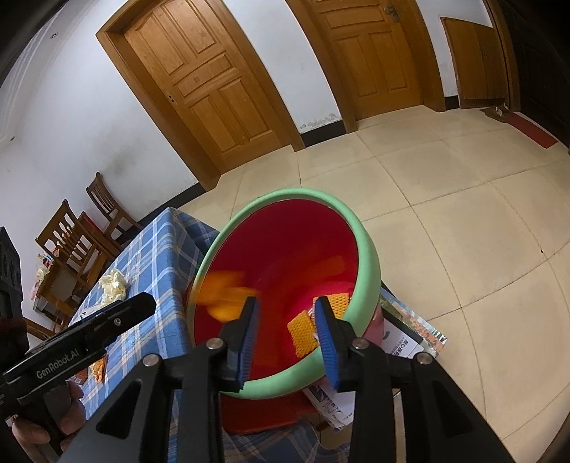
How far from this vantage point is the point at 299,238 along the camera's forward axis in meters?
0.338

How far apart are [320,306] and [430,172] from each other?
1166 millimetres

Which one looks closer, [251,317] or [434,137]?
[251,317]

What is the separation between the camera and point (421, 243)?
2.348ft

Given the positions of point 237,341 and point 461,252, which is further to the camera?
point 461,252

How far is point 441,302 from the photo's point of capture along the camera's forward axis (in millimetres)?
552

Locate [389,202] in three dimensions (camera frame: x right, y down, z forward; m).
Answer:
(0.479, -0.206, 0.915)

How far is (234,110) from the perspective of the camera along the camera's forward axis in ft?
5.109

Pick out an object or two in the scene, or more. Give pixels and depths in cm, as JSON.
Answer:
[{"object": "printed papers", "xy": [406, 338], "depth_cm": 31.7}]

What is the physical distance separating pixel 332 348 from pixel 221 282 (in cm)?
26.9

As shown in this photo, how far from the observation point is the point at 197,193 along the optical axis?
1949mm

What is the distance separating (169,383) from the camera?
65 millimetres

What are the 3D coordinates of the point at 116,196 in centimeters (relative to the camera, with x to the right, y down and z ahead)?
(-187.9, -57.3, 185.3)

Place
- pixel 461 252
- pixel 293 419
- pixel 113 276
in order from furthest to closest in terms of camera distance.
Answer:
1. pixel 461 252
2. pixel 113 276
3. pixel 293 419

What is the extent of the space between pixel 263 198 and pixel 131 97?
1923 millimetres

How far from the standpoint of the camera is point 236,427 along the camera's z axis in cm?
18.1

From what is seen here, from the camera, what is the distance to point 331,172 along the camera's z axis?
1255 mm

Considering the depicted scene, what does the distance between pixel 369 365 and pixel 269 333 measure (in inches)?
14.25
